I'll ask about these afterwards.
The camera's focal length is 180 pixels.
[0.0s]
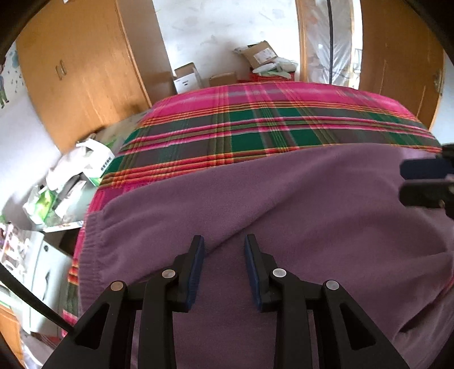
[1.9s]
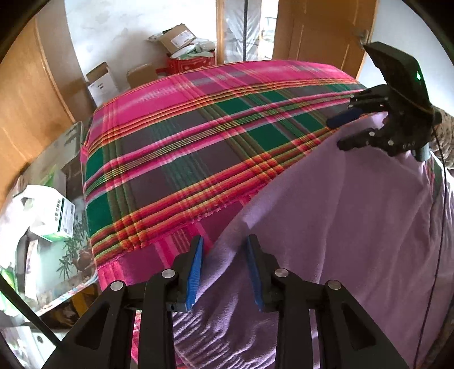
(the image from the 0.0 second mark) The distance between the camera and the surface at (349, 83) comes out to 120.8 cm.
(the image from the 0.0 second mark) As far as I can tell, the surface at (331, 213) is 12.4 cm from the camera.
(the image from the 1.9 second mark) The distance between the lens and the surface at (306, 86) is 28.1 cm.
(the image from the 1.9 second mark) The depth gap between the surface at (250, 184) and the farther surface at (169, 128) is 4.0 cm.
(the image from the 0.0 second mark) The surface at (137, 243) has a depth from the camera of 12.5 cm.
